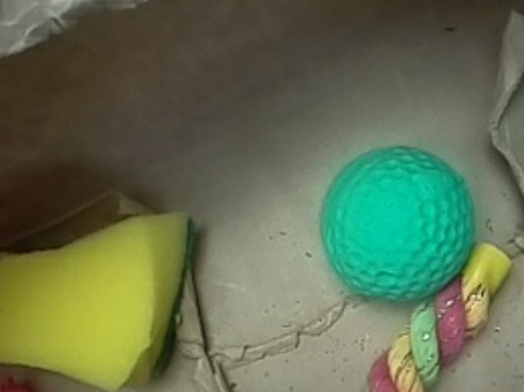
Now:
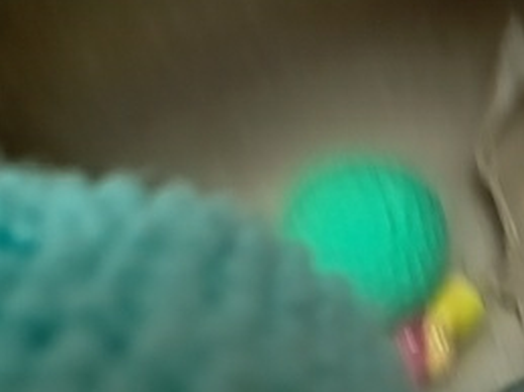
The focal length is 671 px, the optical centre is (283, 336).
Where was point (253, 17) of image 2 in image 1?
[276, 32]
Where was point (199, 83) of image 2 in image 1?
[233, 97]
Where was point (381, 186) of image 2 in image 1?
[410, 176]
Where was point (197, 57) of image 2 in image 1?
[229, 75]
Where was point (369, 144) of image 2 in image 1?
[392, 130]
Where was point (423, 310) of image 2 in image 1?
[460, 280]
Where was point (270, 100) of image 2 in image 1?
[298, 102]
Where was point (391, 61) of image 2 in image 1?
[403, 52]
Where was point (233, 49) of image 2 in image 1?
[261, 63]
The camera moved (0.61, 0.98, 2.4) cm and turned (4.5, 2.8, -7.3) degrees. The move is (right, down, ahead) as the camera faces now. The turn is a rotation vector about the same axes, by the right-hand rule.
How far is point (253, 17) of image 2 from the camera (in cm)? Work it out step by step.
In image 1: (276, 32)
Lens distortion: too large to triangulate
Depth by eye: about 16.4 cm
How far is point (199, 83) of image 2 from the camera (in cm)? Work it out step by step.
In image 1: (233, 97)
Lens distortion: small
Corrected for the turn = (233, 97) rotated by (-4.5, -2.8, 7.3) degrees = (228, 148)
Parallax in y = 148 - 83 = 65 px
Pixels from centre = 148 - 336 = -188 px
Depth = (focal length * move down - pixels from centre * move ahead) / parallax = (671 * 0.98 - (-188) * 2.4) / 65 = (657.58 - (-451.2)) / 65 = 1108.78 / 65 = 17.1 cm
